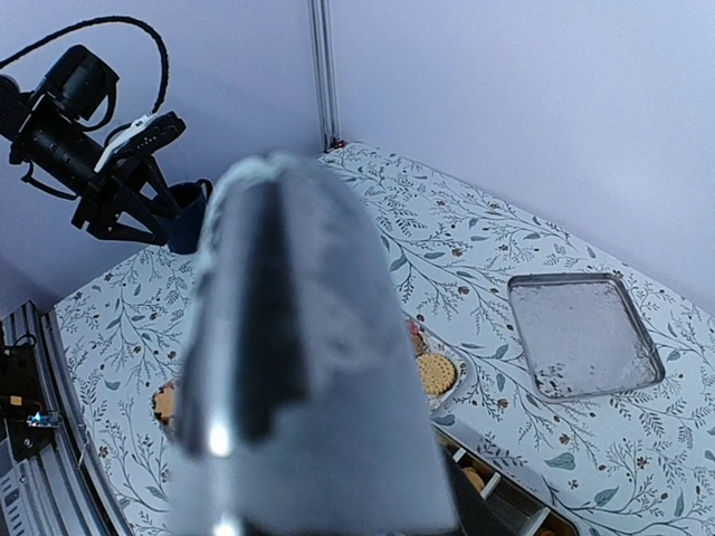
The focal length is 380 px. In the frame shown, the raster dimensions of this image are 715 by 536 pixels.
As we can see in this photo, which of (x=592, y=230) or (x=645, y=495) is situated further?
(x=592, y=230)

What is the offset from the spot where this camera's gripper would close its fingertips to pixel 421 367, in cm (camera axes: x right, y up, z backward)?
(6.4, -5.4, -29.0)

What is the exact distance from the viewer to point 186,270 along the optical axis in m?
0.54

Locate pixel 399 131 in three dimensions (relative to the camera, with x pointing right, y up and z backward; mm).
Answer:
(81, 270, -730)

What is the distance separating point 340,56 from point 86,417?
0.78 meters

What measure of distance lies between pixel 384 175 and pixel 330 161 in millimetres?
129

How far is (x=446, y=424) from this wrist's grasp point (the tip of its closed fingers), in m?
0.29

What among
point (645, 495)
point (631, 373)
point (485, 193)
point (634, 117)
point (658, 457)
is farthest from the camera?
point (485, 193)

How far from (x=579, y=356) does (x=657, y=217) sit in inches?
10.20

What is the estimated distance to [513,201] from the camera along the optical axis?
0.62m

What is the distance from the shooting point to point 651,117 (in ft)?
1.24

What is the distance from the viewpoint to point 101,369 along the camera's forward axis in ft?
1.33

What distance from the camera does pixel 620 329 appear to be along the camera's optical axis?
40.5 cm

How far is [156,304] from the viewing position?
48.9cm

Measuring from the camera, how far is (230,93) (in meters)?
0.64

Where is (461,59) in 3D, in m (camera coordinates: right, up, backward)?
(0.169, 0.337, -0.546)

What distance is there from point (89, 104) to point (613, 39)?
62.6 cm

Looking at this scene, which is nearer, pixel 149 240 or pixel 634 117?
pixel 149 240

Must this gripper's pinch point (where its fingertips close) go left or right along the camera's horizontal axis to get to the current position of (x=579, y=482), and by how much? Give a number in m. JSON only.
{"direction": "right", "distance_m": 0.211}

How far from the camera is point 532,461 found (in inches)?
12.11

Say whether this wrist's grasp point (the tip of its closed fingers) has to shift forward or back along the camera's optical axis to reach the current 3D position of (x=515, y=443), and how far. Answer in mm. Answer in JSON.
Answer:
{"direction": "forward", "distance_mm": 231}

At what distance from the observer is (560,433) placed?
32.4 cm

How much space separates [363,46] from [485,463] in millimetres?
719

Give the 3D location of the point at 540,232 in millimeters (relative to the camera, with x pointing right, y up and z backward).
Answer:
(289, 52, -558)

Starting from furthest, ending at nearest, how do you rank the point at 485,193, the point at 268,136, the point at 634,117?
1. the point at 268,136
2. the point at 485,193
3. the point at 634,117

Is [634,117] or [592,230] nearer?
[634,117]

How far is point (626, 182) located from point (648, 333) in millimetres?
219
